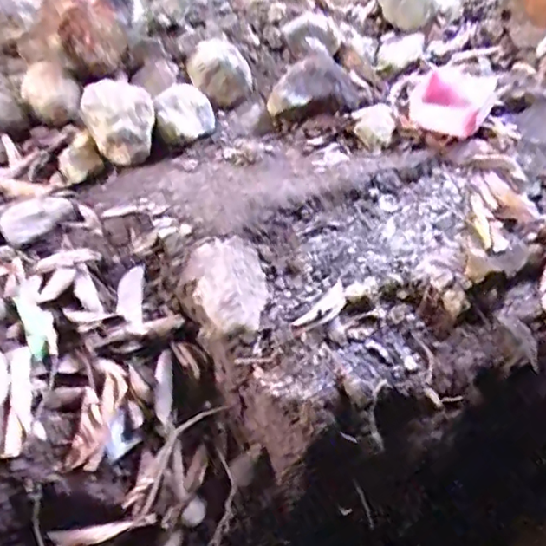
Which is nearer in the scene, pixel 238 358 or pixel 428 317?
pixel 238 358

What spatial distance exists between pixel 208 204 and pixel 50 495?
1.365 feet

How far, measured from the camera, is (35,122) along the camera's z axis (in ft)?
3.493

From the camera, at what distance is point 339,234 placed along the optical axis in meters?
0.816

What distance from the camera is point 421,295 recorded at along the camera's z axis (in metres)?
0.804

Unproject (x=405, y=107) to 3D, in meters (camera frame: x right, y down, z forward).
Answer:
(0.229, -0.287, 1.008)

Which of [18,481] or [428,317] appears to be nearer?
[18,481]

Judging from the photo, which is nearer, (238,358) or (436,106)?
(238,358)

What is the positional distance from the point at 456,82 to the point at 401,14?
252 millimetres

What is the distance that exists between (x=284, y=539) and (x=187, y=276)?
37.7 cm

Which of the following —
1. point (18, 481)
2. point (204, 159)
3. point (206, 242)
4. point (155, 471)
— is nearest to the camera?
point (18, 481)

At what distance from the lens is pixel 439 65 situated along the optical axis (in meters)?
1.087

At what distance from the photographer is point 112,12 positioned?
961 millimetres

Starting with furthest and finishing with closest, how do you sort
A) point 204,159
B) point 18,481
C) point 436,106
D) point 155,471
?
point 436,106
point 204,159
point 155,471
point 18,481

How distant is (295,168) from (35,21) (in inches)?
18.42

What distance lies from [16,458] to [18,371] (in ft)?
0.329

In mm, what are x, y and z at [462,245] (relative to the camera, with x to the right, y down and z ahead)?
(272, -39, 835)

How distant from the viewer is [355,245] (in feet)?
2.659

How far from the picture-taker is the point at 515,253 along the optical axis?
829 mm

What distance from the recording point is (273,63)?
1052mm

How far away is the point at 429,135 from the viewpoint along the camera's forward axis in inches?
37.85

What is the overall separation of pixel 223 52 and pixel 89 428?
670 mm

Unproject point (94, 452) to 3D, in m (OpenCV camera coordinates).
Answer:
(-0.199, 0.200, 0.648)
